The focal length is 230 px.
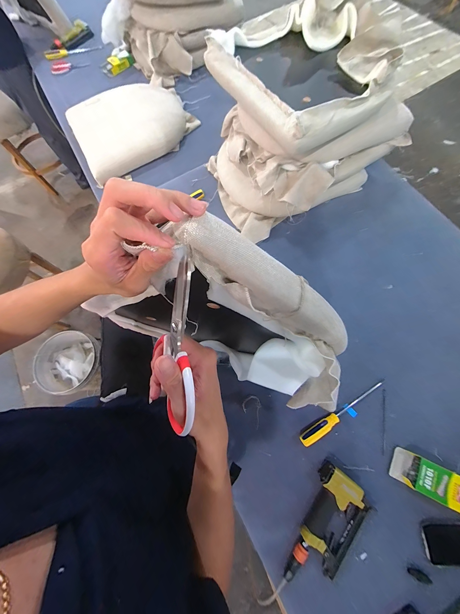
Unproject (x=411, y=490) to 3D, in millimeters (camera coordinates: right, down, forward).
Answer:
(469, 473, 604)

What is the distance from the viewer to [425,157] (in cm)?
187.3

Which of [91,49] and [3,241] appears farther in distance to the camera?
[91,49]

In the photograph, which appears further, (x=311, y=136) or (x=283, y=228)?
(x=283, y=228)

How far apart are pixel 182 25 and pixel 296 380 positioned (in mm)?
1535

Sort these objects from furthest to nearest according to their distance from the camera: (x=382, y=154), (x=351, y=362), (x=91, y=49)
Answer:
(x=91, y=49) → (x=382, y=154) → (x=351, y=362)

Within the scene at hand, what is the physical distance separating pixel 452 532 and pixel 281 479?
0.55 metres

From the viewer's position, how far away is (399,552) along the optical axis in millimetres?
576

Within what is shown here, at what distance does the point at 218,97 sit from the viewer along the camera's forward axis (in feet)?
3.56

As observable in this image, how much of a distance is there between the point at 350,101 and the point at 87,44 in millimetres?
1579

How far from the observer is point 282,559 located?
51.6 cm

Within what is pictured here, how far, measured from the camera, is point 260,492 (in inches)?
22.36

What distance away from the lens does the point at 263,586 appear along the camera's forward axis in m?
0.55

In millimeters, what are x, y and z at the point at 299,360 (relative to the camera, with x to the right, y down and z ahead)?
(122, 93, 408)

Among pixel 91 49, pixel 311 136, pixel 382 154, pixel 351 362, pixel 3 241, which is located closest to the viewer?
pixel 311 136

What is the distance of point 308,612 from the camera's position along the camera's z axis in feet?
2.13

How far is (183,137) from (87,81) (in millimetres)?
727

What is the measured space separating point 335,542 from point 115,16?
2021 mm

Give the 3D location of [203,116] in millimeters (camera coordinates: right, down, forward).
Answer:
(-120, -861, 1056)

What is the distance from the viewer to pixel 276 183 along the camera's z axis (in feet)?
2.41

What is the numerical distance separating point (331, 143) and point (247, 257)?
67.9 cm

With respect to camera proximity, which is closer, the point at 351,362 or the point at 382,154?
the point at 351,362

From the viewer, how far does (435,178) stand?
6.085 feet
